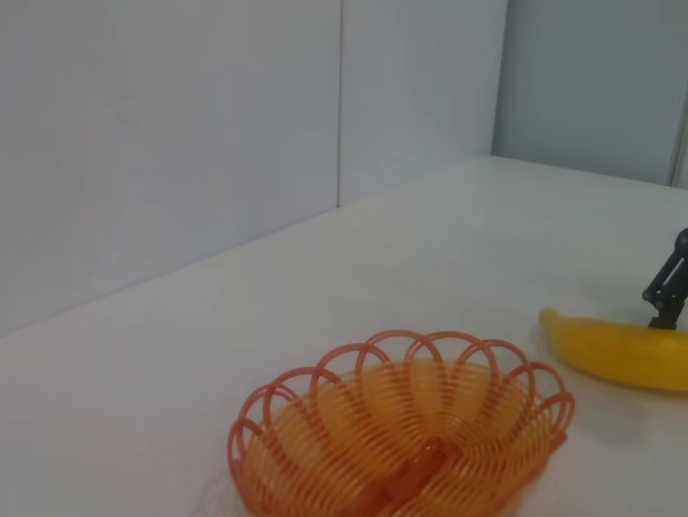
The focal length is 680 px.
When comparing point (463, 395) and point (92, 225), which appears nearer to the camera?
point (463, 395)

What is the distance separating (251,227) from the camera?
0.624 metres

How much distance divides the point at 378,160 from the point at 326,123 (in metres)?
0.109

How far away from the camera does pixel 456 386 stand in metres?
0.381

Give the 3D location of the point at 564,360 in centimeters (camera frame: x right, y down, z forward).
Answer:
(14.4, 6.7, 45.1)

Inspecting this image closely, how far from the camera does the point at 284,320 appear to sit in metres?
0.499

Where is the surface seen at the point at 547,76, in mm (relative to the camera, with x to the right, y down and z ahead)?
(268, -240, 913)

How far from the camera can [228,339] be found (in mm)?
472

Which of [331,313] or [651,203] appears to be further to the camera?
[651,203]

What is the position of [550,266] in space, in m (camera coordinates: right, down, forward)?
(0.179, 0.007, 0.597)

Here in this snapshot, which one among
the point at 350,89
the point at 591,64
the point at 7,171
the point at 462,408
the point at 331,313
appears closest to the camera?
the point at 462,408

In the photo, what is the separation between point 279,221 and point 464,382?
0.319 metres

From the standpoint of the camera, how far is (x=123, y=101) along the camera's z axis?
0.481 m

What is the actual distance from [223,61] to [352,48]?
0.554 feet

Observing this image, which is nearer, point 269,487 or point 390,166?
point 269,487

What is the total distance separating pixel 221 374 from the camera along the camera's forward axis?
43.1 centimetres

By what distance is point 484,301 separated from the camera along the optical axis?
1.743ft

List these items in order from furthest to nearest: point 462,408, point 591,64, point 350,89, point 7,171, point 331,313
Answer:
point 591,64 > point 350,89 > point 331,313 > point 7,171 > point 462,408

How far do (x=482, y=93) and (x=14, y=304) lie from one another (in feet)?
2.143

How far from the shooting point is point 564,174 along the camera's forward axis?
87.1 centimetres

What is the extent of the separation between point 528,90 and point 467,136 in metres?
0.109

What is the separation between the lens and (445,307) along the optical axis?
0.520 metres

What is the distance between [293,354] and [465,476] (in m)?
0.158
